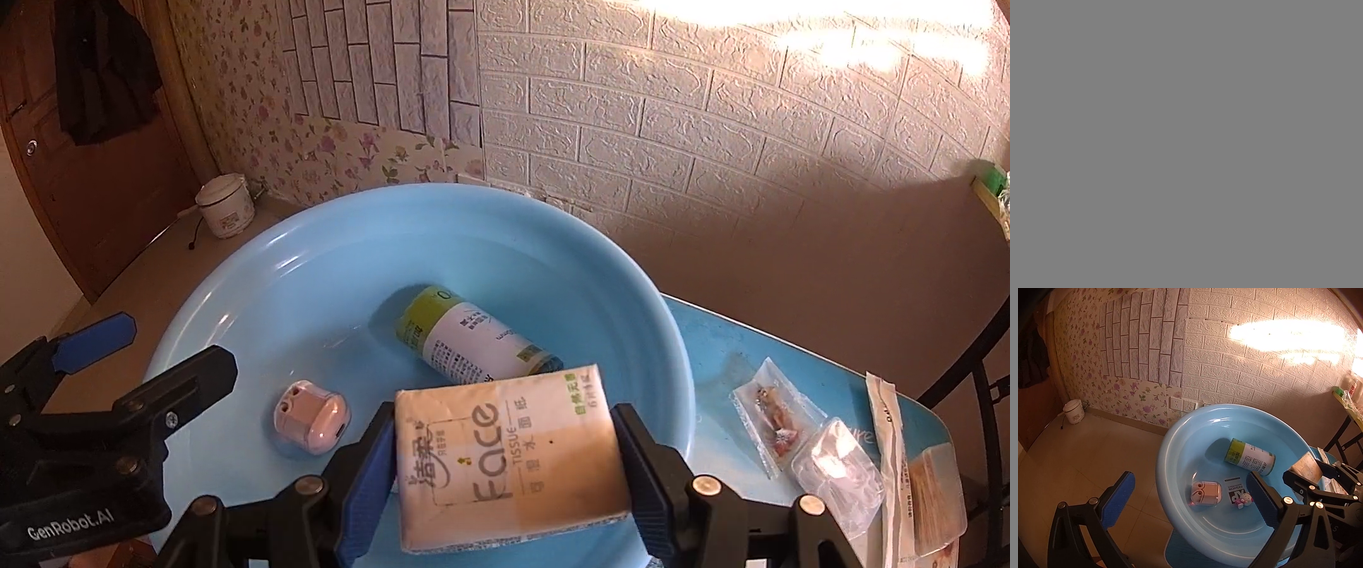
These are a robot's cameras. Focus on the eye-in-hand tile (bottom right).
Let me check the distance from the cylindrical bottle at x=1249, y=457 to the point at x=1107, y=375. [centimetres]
about 107.6 centimetres
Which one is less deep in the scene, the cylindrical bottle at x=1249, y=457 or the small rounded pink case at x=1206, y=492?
the small rounded pink case
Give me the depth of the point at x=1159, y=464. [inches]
about 5.3 inches
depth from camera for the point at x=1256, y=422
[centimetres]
about 24.0 centimetres
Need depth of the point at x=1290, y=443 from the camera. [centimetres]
about 20.2 centimetres
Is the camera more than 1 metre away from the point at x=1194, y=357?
no
